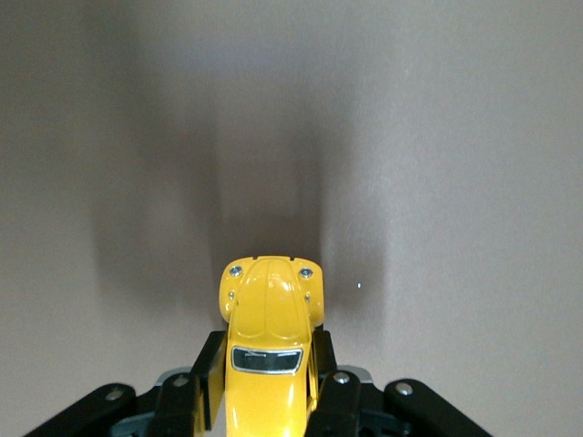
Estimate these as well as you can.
The distance between the camera and the spot at (x=384, y=123) comes out to 15.9 centimetres.
The camera depth at the spot at (x=297, y=62) is 15.6 centimetres.
The picture puts the spot at (x=523, y=360) at a depth of 17.3 centimetres.
Straight-line distance, the spot at (x=263, y=41) to the spot at (x=523, y=360): 19.6 centimetres.
For the spot at (x=157, y=349) versus the spot at (x=290, y=380), closer to the camera is the spot at (x=290, y=380).
The spot at (x=555, y=72) appears at a camera distance of 15.4 centimetres.
The range from the camera to the spot at (x=263, y=41) is 15.5 centimetres.
